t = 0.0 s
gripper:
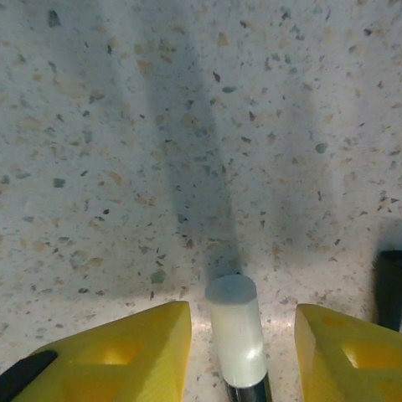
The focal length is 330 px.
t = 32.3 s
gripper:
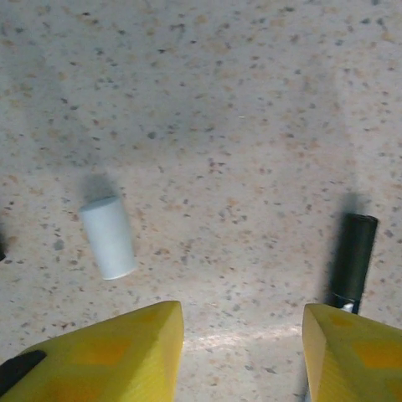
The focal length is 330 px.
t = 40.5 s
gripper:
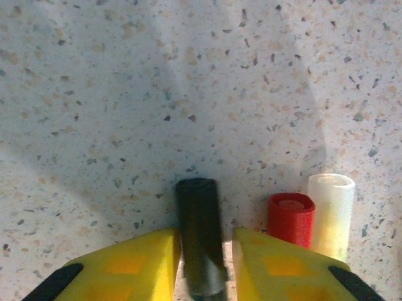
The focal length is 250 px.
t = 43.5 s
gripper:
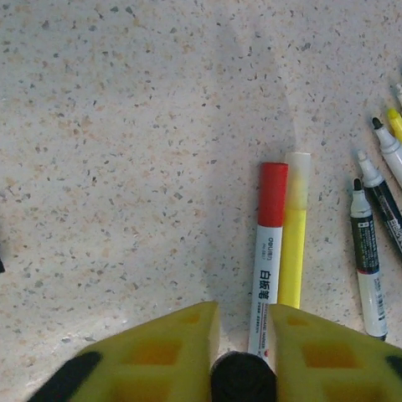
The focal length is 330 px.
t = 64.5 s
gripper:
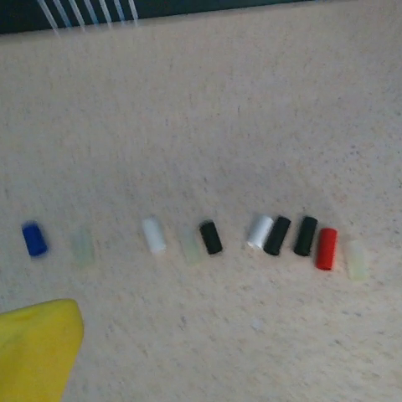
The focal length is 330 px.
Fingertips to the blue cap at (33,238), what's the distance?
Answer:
29.1 cm.
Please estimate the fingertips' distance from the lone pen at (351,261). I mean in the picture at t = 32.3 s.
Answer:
7.5 cm.
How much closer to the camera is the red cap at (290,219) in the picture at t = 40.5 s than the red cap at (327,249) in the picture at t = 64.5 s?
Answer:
21.9 cm.
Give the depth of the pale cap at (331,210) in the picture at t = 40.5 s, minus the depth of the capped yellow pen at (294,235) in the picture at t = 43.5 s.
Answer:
-11.8 cm.
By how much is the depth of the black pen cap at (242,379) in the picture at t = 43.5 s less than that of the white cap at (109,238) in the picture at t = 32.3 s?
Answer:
5.3 cm.
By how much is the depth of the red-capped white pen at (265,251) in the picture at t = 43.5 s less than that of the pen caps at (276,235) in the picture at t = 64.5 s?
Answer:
11.3 cm.
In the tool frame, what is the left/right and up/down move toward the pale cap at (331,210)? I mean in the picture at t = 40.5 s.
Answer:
4.5 cm right, then 1.5 cm up.
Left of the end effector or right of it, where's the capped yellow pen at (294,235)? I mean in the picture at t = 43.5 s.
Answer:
Right.
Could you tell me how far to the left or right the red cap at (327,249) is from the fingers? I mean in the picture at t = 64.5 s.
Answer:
7.8 cm right.
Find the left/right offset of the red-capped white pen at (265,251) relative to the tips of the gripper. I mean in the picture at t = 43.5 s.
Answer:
1.4 cm right.
